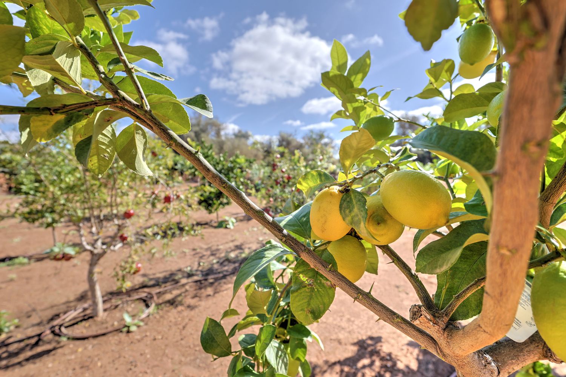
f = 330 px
What's the z-distance of the white label tag at (x=523, y=317) from the camera? Round it.
42 centimeters
What's the z-distance of the cluster of lemons at (x=381, y=216) from the camera? Round it.
37 centimeters
What's the z-distance of the yellow lemon at (x=416, y=199) from the camera? Round it.
32 centimeters
